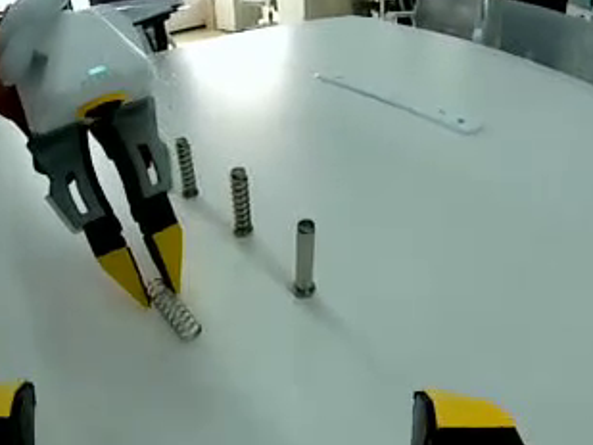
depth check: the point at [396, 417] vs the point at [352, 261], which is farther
point at [352, 261]
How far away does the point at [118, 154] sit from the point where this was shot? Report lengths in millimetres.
241
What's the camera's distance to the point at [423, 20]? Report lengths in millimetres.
2426
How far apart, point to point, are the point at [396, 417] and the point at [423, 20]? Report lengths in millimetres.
2776
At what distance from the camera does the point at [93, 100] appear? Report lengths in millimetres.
173
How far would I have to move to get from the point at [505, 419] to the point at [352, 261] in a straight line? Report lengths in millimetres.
197
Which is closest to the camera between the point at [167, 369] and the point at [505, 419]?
point at [505, 419]
